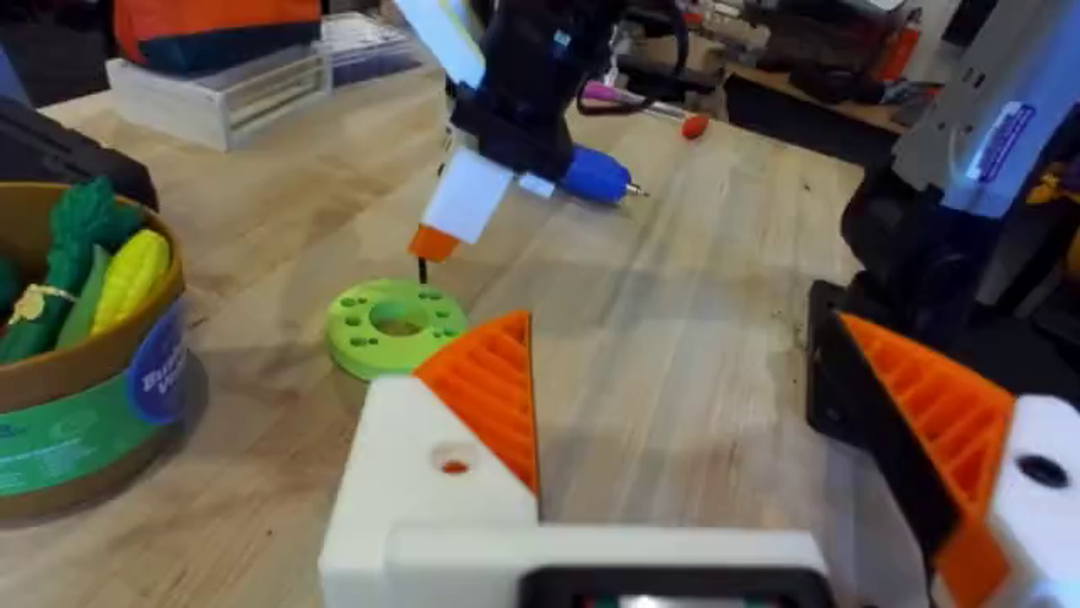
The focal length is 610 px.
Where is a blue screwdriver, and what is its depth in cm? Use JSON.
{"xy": [591, 174], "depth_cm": 59.4}
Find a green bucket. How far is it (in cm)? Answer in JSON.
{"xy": [85, 423], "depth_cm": 24.6}
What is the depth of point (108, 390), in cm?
24.7
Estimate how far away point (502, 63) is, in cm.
28.9
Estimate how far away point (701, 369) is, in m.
0.44
